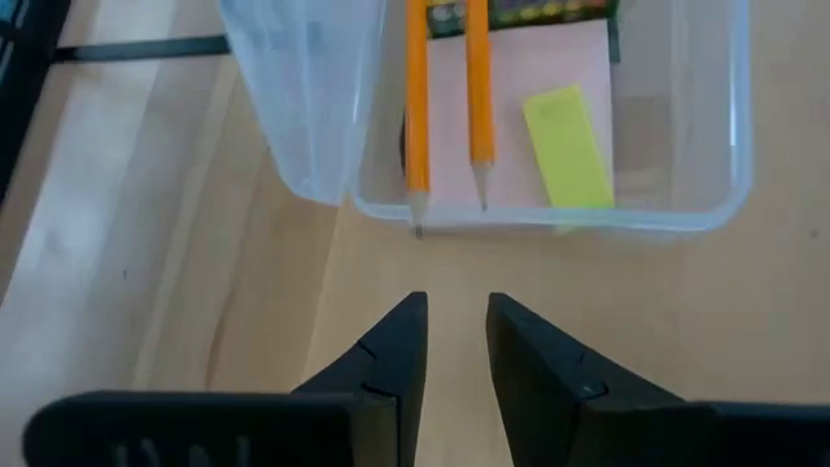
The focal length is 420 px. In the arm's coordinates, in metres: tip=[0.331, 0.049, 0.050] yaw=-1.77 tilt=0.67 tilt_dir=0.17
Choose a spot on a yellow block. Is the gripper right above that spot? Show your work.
Yellow block: at (568, 148)
Where the gripper would land: (486, 324)
Error right in the picture ≈ 0.036 m
Error up in the picture ≈ 0.061 m
Picture right, in the arm's axes = (cos(yaw), sin(yaw)) = (cos(-1.77), sin(-1.77)) = (-0.198, -0.980)
Picture up, in the arm's axes = (-sin(yaw), cos(yaw)) = (0.980, -0.198)
Move = error right × picture right + error up × picture up = 0.036 × (-0.198, -0.980) + 0.061 × (0.980, -0.198) = (0.053, -0.047) m
New position = tip + move = (0.331, 0.049) + (0.053, -0.047) = (0.384, 0.002) m
Distance to move = √(0.053² + (-0.047)²) = 0.071 m
Lined up (within 0.02 m)? 0.071 ≥ 0.02, so no
